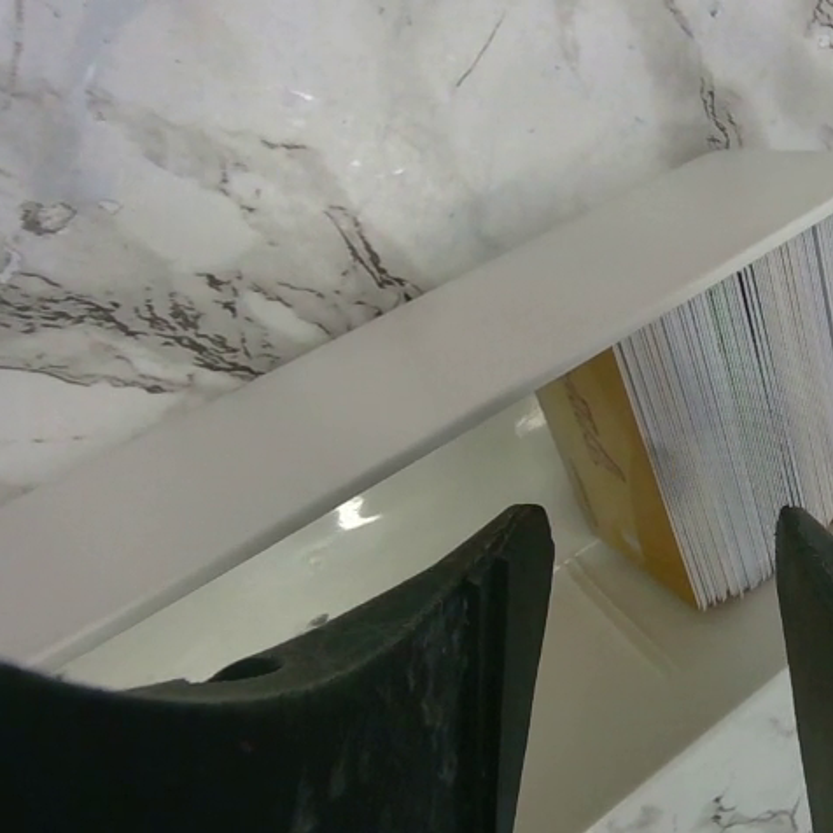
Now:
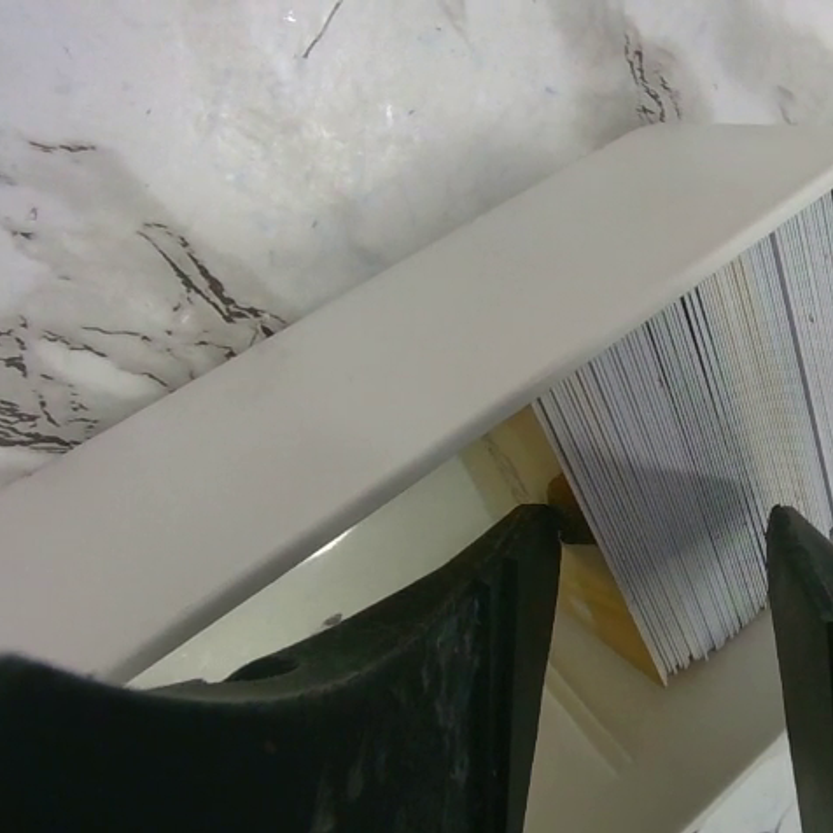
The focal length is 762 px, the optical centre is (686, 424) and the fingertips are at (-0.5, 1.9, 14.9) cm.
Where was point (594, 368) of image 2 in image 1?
[664, 323]
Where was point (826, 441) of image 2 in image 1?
out of view
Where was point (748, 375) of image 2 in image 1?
[789, 350]
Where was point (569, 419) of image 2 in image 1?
[641, 363]
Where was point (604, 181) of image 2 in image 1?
[675, 192]
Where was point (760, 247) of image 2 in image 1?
[805, 246]
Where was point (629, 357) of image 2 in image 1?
[696, 325]
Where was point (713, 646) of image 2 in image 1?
[747, 586]
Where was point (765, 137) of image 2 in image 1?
[808, 159]
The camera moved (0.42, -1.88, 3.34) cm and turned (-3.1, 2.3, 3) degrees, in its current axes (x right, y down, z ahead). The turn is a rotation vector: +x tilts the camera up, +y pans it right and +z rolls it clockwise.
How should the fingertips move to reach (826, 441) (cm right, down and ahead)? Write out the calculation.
Match in image 1: out of view, so can't triangulate
Depth ≈ 17.1 cm
Right of the camera = (x − centre x) × depth ÷ focal length = (826 − 686) × 17.1 ÷ 762 = 3.1 cm
Down from the camera = (y − centre y) × depth ÷ focal length = (441 − 424) × 17.1 ÷ 762 = 0.4 cm
From the fingertips = (right, down, depth) − fingertips = (3.1, 0.4, 17.1) − (-0.5, 1.9, 14.9) = (3.6, -1.5, 2.2) cm
Between the fingers? no
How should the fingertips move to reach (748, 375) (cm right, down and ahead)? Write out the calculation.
Match in image 1: (789, 350)
Lens distortion: small
With the camera's turn undone = (789, 350) rotated by (3.1, -2.3, -3) degrees = (754, 304)
Disparity in y = 304 − 375 = -71 px
Pixels from centre = 304 − 424 = -120 px
Depth = (focal length × move down − pixels from centre × move ahead) ÷ disparity = (762 × (-1.88) − (-120) × 3.34) ÷ (-71) = (-1432.56 − (-400.8)) ÷ (-71) = -1031.76 ÷ (-71) = 14.5 cm
Right of the camera = (x − centre x) × depth ÷ focal length = (748 − 686) × 14.5 ÷ 762 = 1.2 cm
Down from the camera = (y − centre y) × depth ÷ focal length = (375 − 424) × 14.5 ÷ 762 = -0.9 cm
From the fingertips = (right, down, depth) − fingertips = (1.2, -0.9, 14.5) − (-0.5, 1.9, 14.9) = (1.7, -2.8, -0.4) cm
Between the fingers? no
